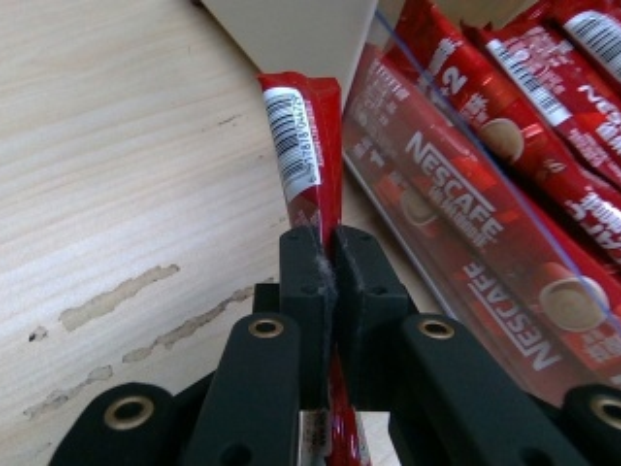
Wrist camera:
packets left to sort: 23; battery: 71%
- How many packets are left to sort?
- There are 23 packets left to sort.
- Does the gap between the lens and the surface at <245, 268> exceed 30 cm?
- no
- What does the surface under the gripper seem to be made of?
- Wood or wood-look laminate
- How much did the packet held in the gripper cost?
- Can't tell from the photo
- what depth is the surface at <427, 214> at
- roughly 14.3 cm
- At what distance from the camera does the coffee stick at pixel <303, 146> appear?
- roughly 10.1 cm
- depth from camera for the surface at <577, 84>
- roughly 14.8 cm
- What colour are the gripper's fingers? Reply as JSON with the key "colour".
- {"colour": "black"}
